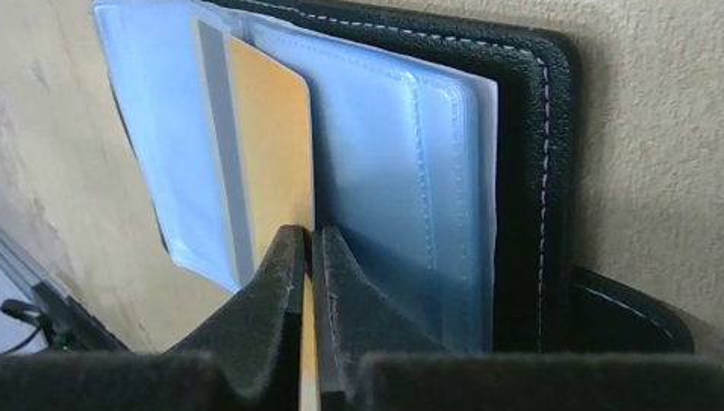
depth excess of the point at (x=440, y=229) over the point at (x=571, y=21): 26 mm.
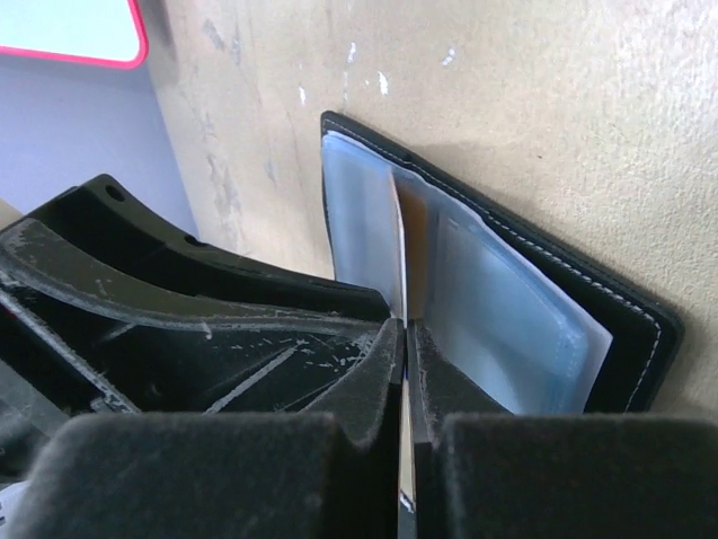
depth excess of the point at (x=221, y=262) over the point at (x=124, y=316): 48 mm.
